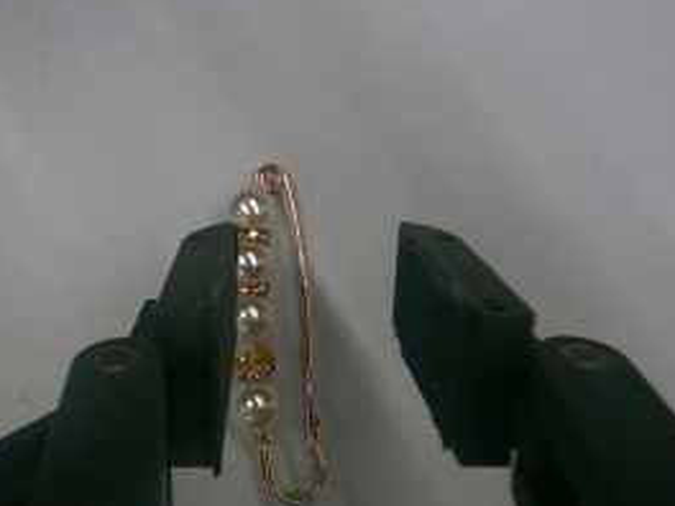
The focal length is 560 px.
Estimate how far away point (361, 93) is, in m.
0.144
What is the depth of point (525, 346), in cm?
7.1
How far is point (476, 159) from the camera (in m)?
0.140
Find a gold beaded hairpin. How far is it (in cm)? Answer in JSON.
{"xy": [251, 205], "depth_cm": 13.7}
